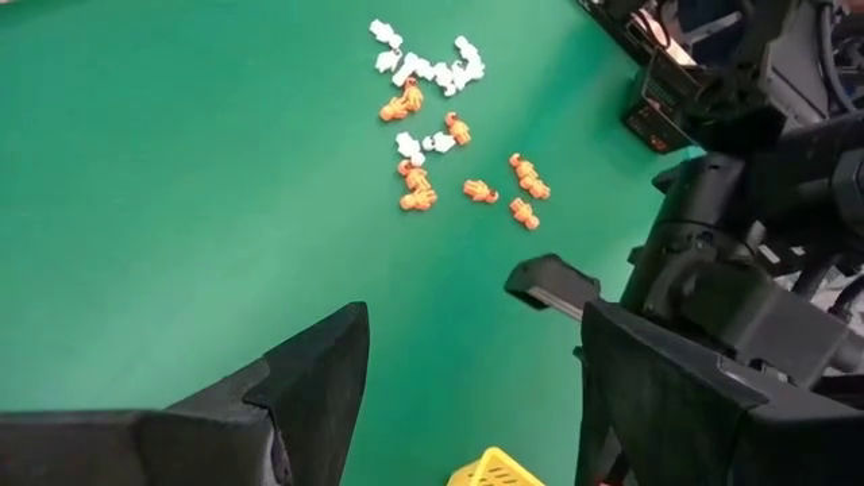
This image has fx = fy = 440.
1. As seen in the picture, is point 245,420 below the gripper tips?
yes
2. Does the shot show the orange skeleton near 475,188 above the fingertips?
yes
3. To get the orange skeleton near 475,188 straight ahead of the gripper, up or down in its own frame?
down
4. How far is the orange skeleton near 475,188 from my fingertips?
about 334 millimetres
